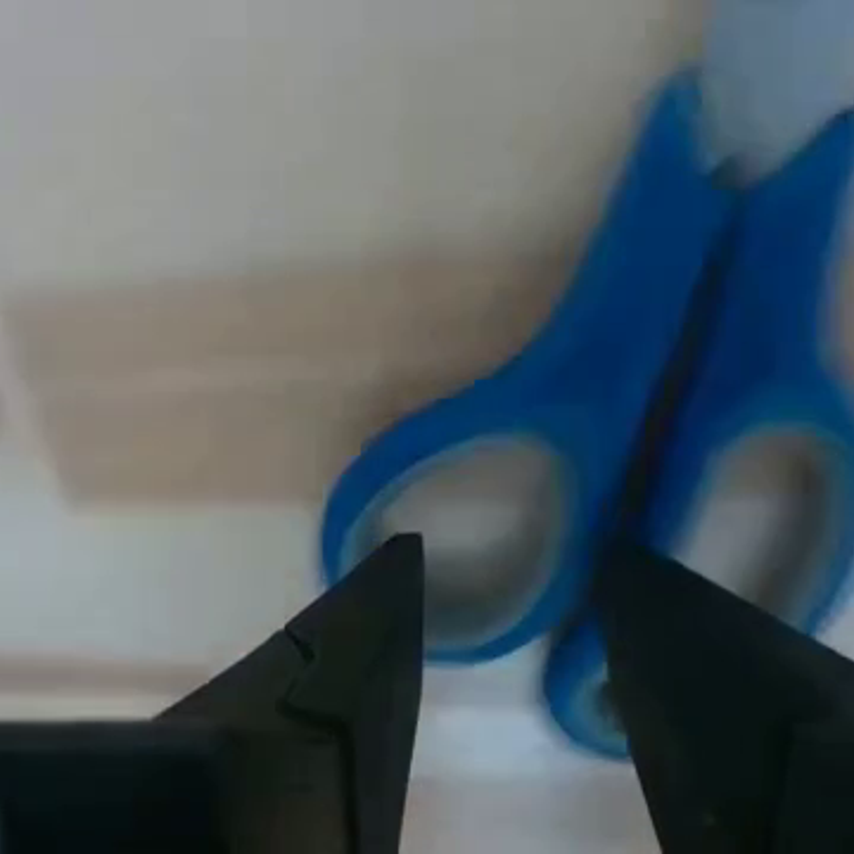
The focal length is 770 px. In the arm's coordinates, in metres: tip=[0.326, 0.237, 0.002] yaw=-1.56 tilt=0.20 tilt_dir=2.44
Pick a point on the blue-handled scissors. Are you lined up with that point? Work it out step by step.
Blue-handled scissors: pixel (629, 475)
Where the gripper would land: (516, 516)
Error right in the image ≈ 0.015 m
Error up in the image ≈ 0.012 m
Image right, in the arm's axes = (cos(yaw), sin(yaw)) = (cos(-1.56), sin(-1.56)) = (0.011, -1.000)
Image up, in the arm's axes = (-sin(yaw), cos(yaw)) = (1.000, 0.011)
Move = error right × image right + error up × image up = 0.015 × (0.011, -1.000) + 0.012 × (1.000, 0.011) = (0.012, -0.015) m
Goal = tip + move = (0.326, 0.237) + (0.012, -0.015) = (0.338, 0.222) m
Length of the move = √(0.012² + (-0.015)²) = 0.019 m
Lined up (within 0.02 m)? 0.019 < 0.02, so yes
